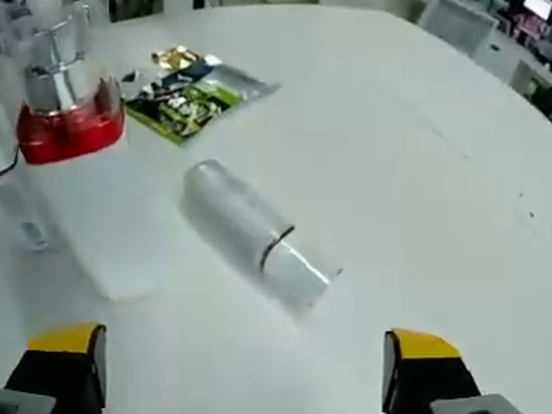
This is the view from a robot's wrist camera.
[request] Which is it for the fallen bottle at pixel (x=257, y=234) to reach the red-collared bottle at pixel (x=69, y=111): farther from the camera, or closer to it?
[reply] closer
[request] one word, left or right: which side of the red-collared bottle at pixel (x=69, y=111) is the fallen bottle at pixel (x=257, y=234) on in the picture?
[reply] right
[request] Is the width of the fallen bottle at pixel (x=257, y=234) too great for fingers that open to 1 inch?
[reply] yes
